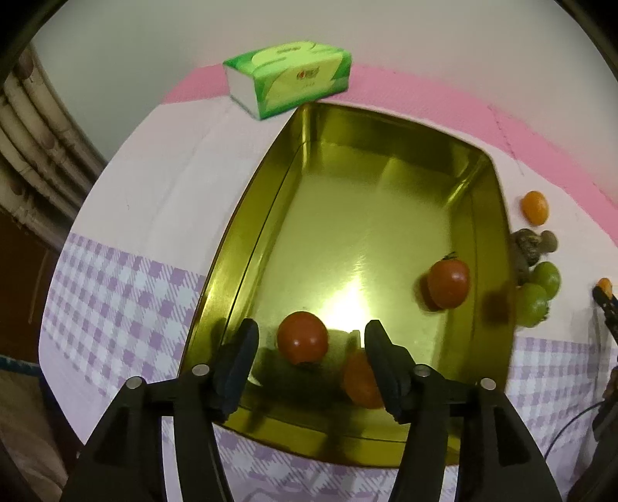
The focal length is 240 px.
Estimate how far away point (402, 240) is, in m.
0.17
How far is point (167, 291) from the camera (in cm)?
15.9
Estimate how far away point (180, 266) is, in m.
0.17
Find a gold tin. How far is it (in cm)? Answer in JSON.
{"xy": [239, 239], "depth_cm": 13.9}
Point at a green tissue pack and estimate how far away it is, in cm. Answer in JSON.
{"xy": [289, 77], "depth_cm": 19.8}
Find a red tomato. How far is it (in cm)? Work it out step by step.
Position in the image: (302, 338)
Edge pixels: (276, 338), (328, 338)
Span in the image = 328 - 276 = 52 px
Physical span ≈ 2.9 cm
Depth = focal length · physical span / span in the image = 240 · 2.9 / 52 = 13.4 cm
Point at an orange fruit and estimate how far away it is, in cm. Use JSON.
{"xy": [361, 380], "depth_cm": 11.0}
